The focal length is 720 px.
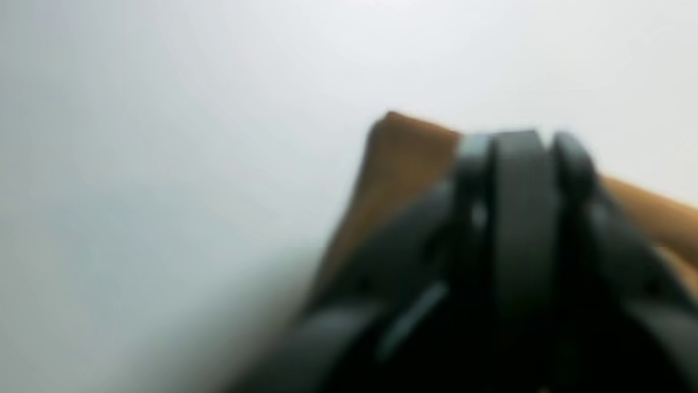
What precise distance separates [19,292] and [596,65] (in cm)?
11.8

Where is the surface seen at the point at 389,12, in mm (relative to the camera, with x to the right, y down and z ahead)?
(8, -36, 143)

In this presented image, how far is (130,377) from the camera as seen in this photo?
12.6cm

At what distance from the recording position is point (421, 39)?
0.145 m

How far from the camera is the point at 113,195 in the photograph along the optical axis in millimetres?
127

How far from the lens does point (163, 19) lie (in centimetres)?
13.2

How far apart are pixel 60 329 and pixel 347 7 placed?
0.074 m

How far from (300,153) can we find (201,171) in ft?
0.056

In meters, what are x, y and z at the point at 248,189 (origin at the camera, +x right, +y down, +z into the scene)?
(-0.016, -0.001, 0.132)

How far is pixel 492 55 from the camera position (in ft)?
0.489

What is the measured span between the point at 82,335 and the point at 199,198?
0.028m

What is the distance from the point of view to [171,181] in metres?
0.129

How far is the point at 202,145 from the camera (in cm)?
13.1

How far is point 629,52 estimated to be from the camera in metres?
0.159

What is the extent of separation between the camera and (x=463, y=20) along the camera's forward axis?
14.8cm

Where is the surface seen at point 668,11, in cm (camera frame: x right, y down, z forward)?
(7.6, -4.5, 16.3)

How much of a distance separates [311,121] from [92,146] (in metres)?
0.035
